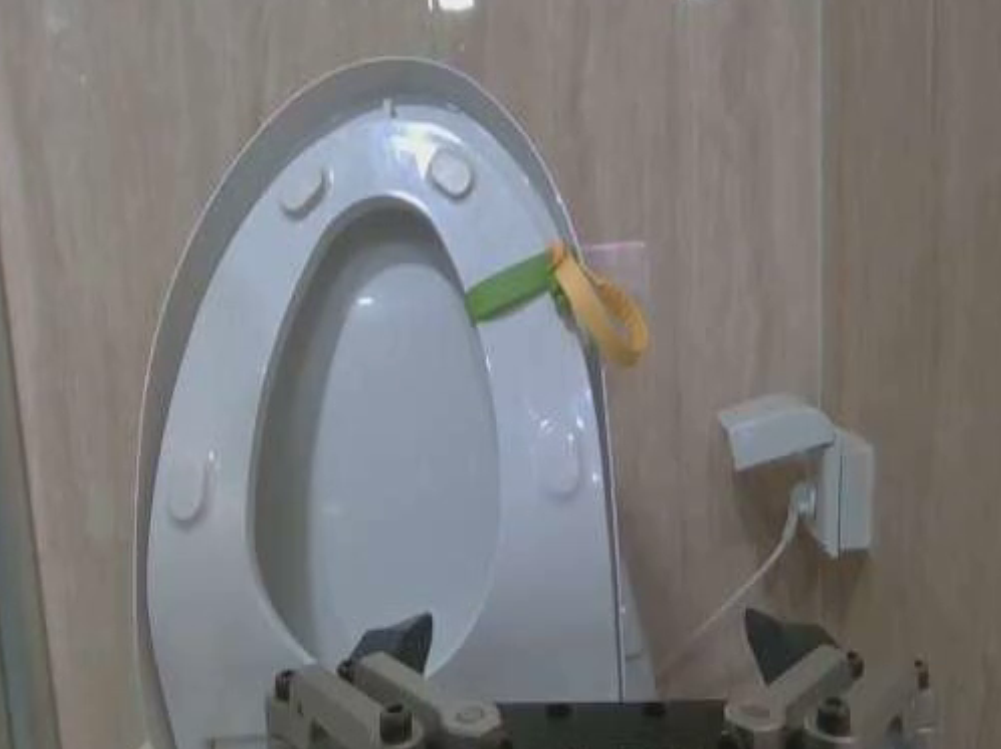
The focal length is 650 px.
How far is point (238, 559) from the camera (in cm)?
51.5
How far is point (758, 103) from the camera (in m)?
0.84
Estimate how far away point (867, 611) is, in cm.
73.9
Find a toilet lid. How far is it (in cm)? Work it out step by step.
Location: (362, 458)
Edge pixels: (141, 427), (600, 394)
Size in pixels = sqrt((600 - 141)^2 + (427 - 394)^2) = 460 px
Actual size: about 38.4 cm
Depth = focal length * actual size / size in pixels = 650 * 38.4 / 460 = 54.3 cm
